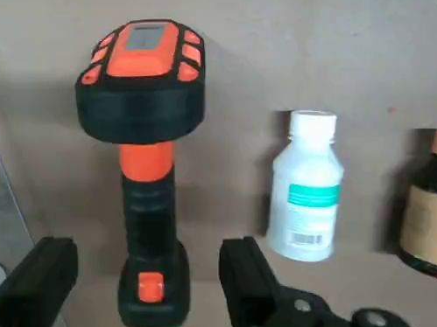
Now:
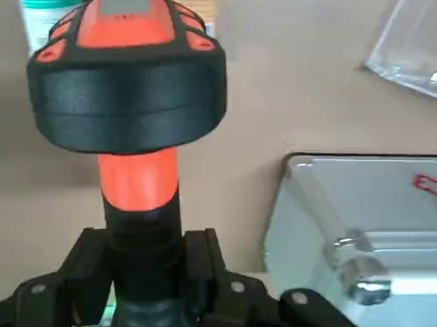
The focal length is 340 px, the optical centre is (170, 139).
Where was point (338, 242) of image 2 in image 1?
out of view
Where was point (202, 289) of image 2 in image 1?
on the gripper
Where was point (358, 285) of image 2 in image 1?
out of view
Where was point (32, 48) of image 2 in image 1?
[282, 241]
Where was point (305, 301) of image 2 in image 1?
on the gripper
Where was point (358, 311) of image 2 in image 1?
out of view
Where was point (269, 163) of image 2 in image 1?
out of view
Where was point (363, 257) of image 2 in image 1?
out of view
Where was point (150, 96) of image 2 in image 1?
moved
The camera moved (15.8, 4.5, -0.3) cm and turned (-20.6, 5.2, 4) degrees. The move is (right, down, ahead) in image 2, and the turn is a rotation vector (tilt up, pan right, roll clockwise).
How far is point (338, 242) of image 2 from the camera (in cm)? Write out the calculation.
In image 1: out of view, so can't triangulate
Estimated depth ≈ 26.1 cm
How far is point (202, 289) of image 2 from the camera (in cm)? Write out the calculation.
In image 1: it moves with the camera, so can't triangulate
Estimated depth ≈ 10.9 cm
